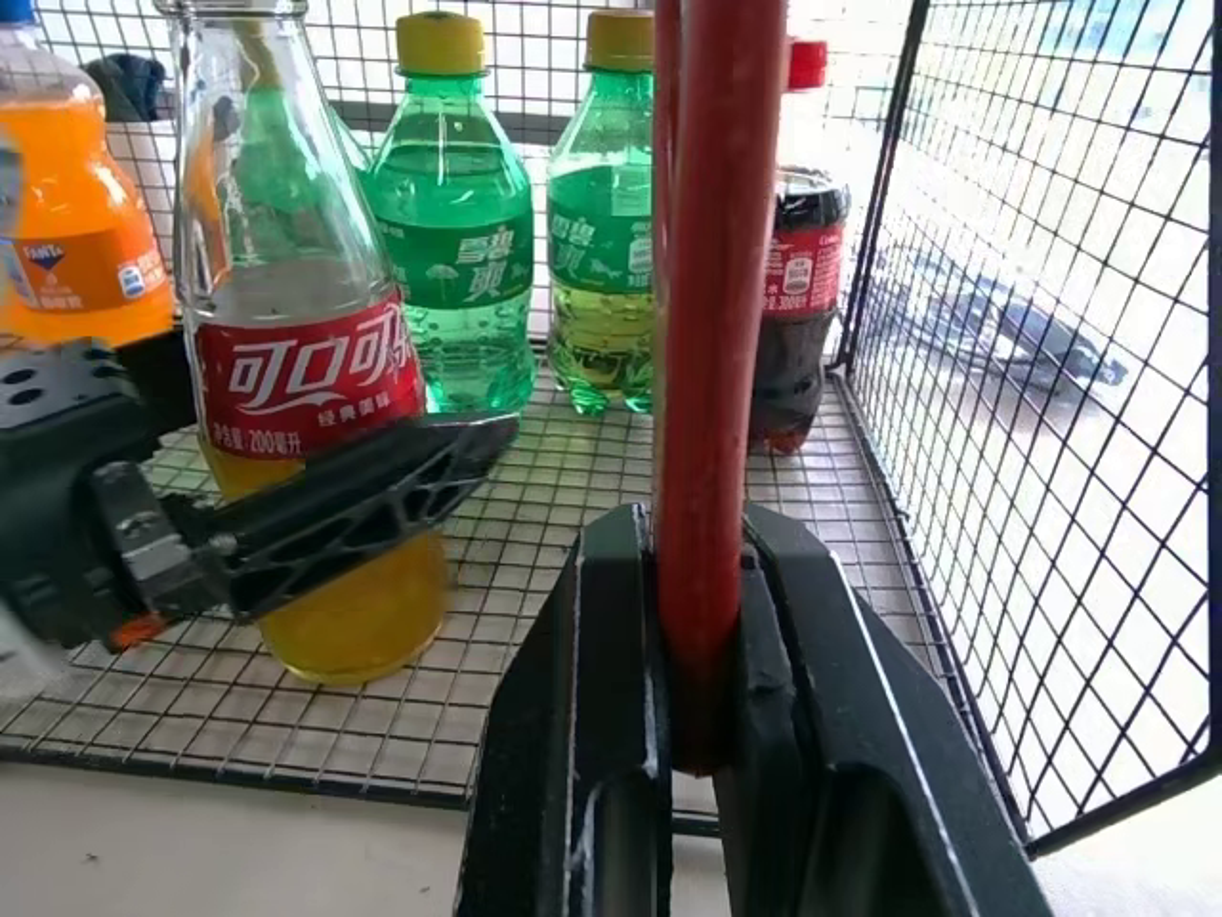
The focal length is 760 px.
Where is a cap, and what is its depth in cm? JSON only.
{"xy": [440, 42], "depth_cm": 25.8}
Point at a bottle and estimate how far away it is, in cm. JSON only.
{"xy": [600, 230], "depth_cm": 29.3}
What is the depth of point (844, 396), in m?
0.36
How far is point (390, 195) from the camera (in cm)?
26.9
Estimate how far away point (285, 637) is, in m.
0.21
